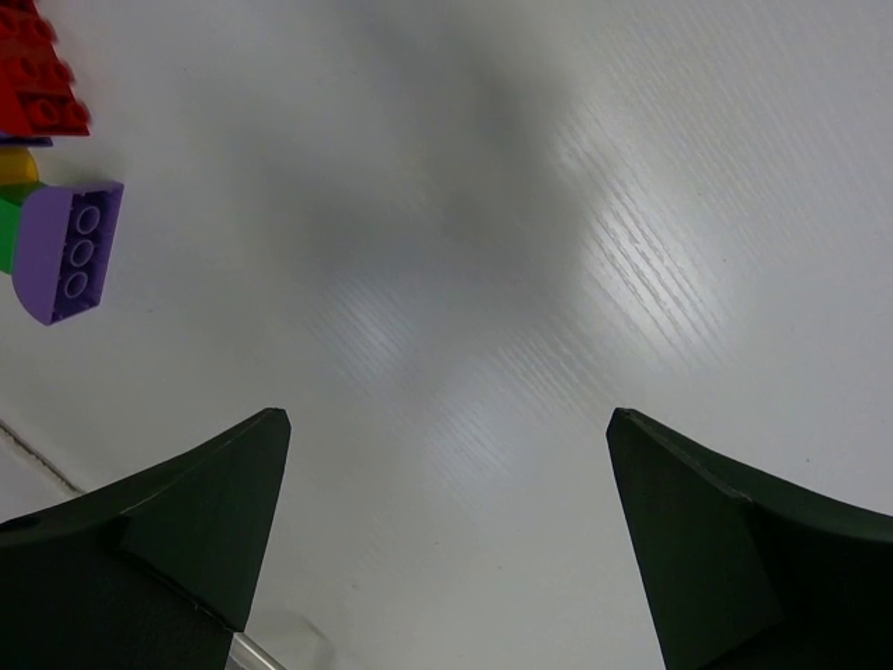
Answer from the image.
**Tell me how far into the scene the purple brick at (66, 226) sits, measured from the camera. No need to be exact.**
221mm.

**Looking down from my wrist, is the purple brick at (66, 226) off to my left?**
Yep.

